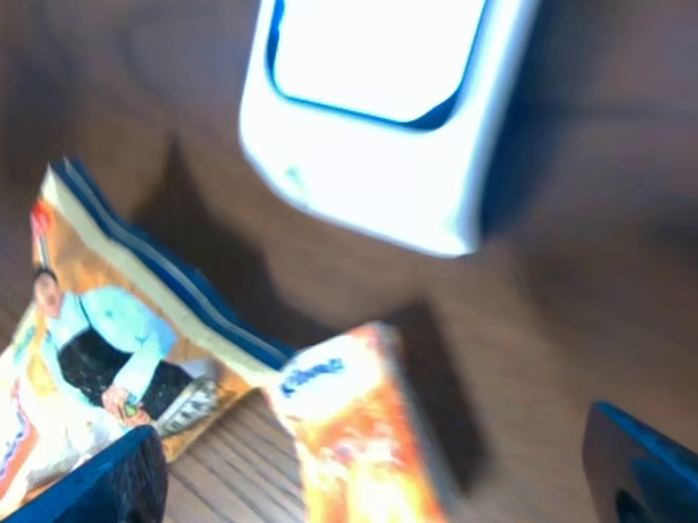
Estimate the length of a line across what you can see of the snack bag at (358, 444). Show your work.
Physical size ≈ 4.6 cm
Edge pixels: (300, 461), (424, 426)
Size in pixels = √((424 - 300)² + (461 - 426)²) = 129 px
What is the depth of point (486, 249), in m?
0.202
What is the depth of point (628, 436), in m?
0.079
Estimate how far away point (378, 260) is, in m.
0.216
